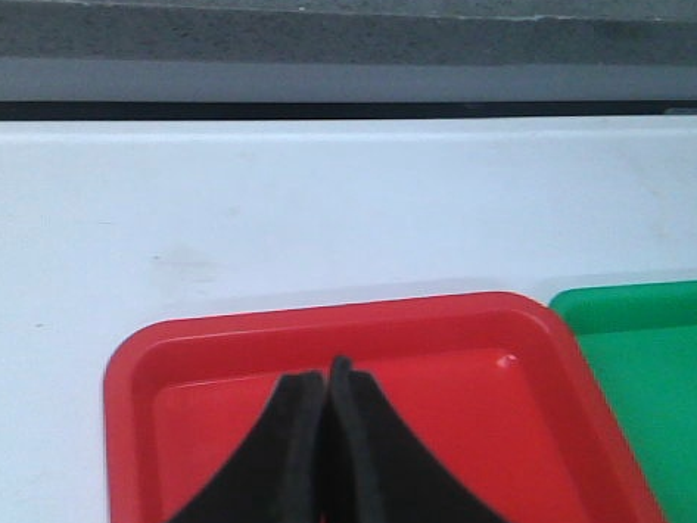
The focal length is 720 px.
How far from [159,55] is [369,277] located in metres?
0.197

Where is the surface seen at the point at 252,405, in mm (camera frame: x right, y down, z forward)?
(-52, 79, 393)

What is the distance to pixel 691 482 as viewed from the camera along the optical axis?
16.48 inches

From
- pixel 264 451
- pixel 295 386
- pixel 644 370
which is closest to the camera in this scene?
pixel 264 451

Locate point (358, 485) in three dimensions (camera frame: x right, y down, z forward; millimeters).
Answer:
(1, 26, 84)

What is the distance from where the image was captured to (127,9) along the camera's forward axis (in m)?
0.430

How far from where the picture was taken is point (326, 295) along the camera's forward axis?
449 mm

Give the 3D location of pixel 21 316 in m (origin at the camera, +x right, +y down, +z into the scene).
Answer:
(-0.182, 0.030, 0.400)

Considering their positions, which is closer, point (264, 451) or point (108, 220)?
point (264, 451)

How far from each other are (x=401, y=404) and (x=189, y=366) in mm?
121

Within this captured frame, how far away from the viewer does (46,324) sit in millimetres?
400

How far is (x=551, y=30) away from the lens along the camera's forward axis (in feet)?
1.685

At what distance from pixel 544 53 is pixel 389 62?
0.116 metres

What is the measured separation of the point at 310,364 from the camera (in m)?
0.413

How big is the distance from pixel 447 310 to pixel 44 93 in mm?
305

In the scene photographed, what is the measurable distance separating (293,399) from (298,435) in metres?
0.013

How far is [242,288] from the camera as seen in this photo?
44.1 cm

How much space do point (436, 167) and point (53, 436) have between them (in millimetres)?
320

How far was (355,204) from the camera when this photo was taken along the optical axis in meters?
0.502

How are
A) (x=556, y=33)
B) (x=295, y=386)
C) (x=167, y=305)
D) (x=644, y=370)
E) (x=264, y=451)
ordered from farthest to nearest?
(x=556, y=33), (x=644, y=370), (x=167, y=305), (x=295, y=386), (x=264, y=451)

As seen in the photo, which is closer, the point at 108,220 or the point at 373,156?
the point at 108,220

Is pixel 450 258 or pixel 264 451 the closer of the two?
pixel 264 451

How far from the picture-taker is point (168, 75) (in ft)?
1.608
